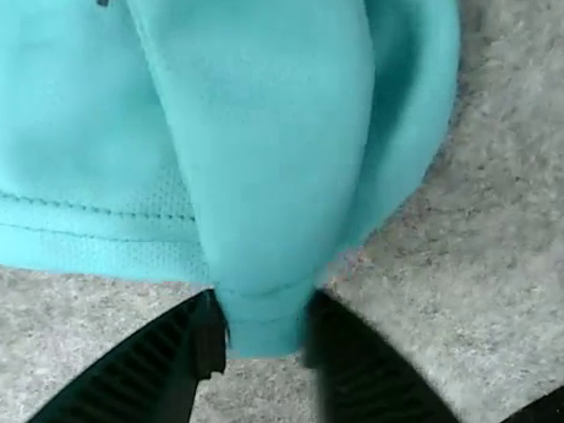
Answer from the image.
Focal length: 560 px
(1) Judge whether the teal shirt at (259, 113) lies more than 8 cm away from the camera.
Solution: yes
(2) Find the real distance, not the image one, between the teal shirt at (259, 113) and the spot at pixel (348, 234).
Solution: 3.7 cm
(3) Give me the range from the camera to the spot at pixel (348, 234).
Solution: 12.8 cm
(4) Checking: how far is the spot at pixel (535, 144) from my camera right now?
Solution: 14.6 cm
